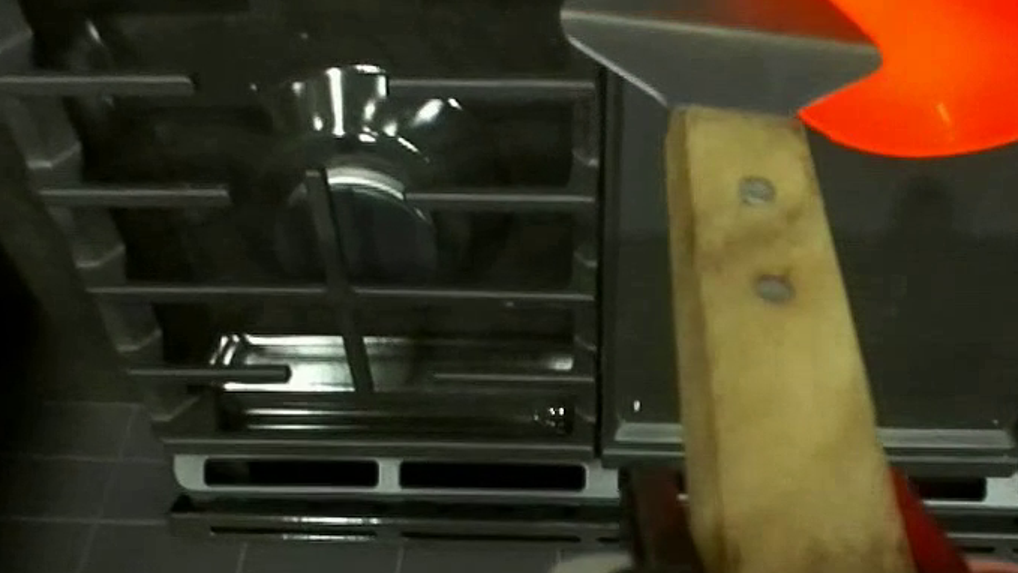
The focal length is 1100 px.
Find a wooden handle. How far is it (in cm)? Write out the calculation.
Location: (793, 518)
Edge pixels: (687, 472), (876, 425)
Size in the image = sqrt((876 - 687)^2 + (472 - 425)^2) = 195 px
Real size: about 2.8 cm
Depth = focal length * real size / size in the image = 1100 * 2.8 / 195 = 15.8 cm
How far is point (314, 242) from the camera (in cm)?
51.6
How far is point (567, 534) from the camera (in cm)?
66.8
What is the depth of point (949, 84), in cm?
35.7
